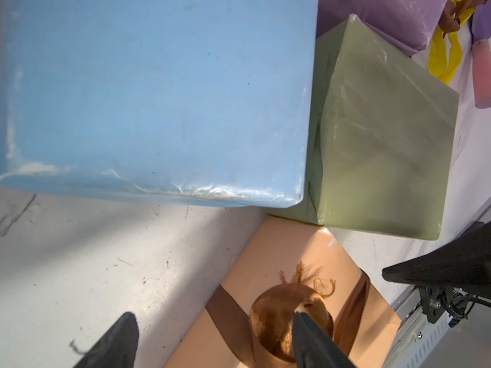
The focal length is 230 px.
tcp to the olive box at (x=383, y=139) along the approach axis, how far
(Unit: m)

roughly 0.107 m

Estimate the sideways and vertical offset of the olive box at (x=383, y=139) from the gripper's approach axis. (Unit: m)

right by 0.123 m; up by 0.048 m

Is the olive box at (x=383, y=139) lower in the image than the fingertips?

no

